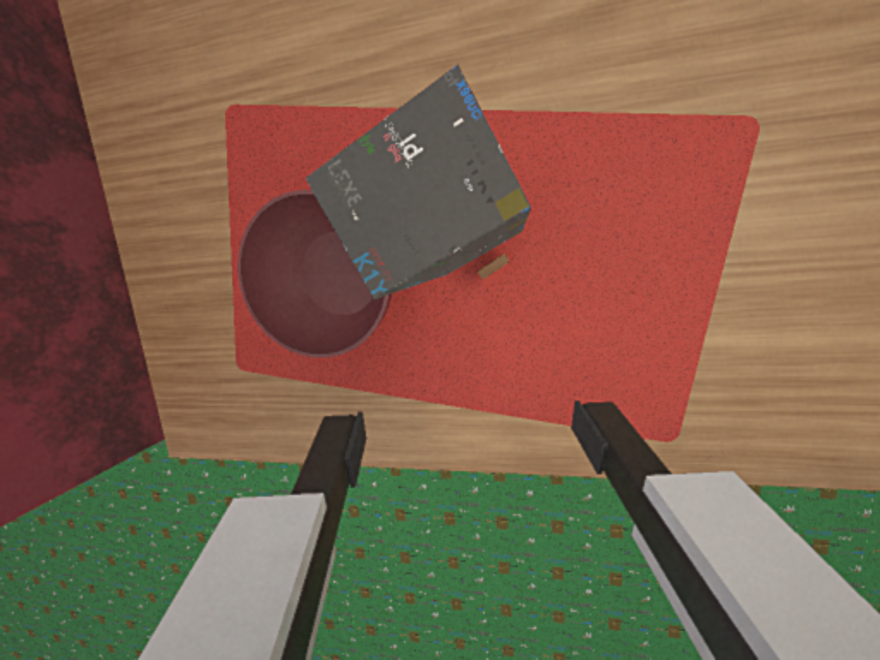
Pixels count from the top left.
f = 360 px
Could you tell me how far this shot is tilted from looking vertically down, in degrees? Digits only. 17
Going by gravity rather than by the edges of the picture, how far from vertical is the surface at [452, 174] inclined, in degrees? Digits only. 90
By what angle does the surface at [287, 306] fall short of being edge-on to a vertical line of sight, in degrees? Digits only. 33
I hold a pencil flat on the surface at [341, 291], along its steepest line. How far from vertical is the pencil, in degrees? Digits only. 90
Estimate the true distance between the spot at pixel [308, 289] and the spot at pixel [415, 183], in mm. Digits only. 270
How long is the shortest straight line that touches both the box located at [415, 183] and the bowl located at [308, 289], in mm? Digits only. 25
